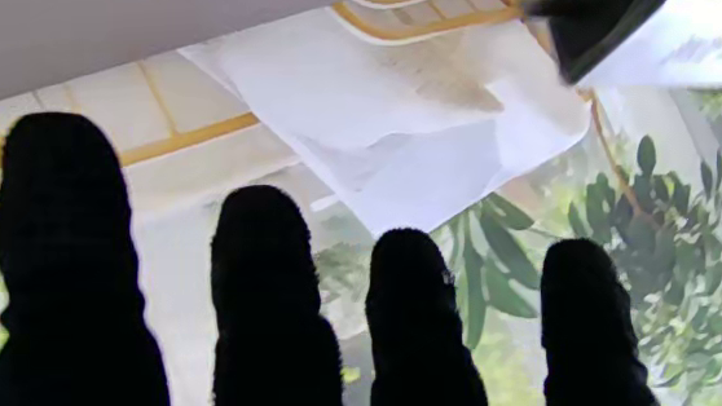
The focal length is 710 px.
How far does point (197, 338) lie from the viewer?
0.49 m

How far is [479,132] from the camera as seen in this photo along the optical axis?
62.7 centimetres

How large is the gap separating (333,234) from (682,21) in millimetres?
399

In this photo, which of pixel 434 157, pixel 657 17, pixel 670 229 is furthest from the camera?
pixel 670 229

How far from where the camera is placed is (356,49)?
0.59 meters

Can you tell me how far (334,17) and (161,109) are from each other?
17.0 cm

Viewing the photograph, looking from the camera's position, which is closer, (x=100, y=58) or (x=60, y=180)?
(x=60, y=180)

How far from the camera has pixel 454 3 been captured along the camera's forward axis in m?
0.66

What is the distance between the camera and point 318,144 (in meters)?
0.55

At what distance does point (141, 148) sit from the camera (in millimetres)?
504

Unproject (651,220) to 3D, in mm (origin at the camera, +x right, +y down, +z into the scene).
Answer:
(313, 18, 739)

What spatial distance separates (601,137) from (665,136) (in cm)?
10.7

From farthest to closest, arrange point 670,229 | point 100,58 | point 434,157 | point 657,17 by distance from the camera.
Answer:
point 670,229
point 434,157
point 100,58
point 657,17

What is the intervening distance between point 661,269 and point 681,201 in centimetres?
9.3

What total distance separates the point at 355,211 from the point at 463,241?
0.381ft

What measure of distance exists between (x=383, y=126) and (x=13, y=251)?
493 mm

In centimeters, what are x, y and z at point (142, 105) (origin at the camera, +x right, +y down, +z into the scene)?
(-15.3, -7.0, 51.4)

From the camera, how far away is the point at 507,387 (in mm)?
604

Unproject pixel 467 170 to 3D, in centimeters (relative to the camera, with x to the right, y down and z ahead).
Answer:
(9.5, -3.0, 61.4)

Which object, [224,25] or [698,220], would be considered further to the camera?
[698,220]

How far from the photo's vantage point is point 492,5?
26.64 inches

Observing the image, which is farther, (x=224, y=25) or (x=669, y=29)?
(x=224, y=25)

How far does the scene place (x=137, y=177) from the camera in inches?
19.65
